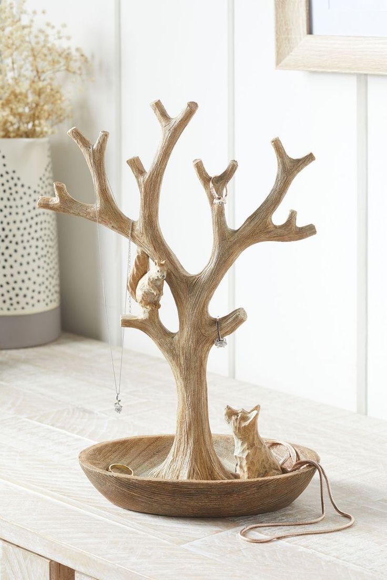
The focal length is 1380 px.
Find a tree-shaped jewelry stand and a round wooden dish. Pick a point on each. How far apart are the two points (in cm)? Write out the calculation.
Tree-shaped jewelry stand: pixel (189, 347), depth: about 96.0 cm
Round wooden dish: pixel (187, 489), depth: about 93.2 cm
Offset in the image plane: about 9.5 cm
Depth offset = 96.0 - 93.2 = 2.8 cm
Distance = sqrt(offset in the image plane^2 + depth offset^2) = sqrt(9.5^2 + 2.8^2) = 9.9 cm
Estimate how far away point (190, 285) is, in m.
0.963
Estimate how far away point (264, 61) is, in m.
1.328
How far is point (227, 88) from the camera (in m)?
1.377
